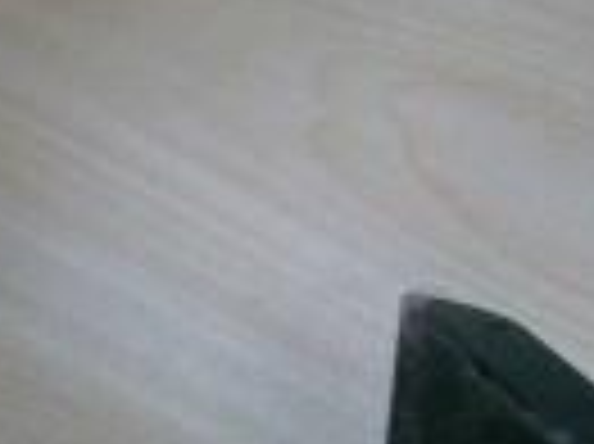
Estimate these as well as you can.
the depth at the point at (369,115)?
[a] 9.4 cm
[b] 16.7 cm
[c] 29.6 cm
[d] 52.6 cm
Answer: [b]
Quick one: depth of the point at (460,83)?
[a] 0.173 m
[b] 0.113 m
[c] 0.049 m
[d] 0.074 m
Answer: [a]
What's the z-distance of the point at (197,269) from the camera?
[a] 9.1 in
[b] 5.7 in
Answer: [b]
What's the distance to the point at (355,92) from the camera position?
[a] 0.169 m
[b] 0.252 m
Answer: [a]
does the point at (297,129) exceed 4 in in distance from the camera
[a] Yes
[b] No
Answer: [a]
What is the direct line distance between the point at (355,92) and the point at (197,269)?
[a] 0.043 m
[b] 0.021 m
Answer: [a]
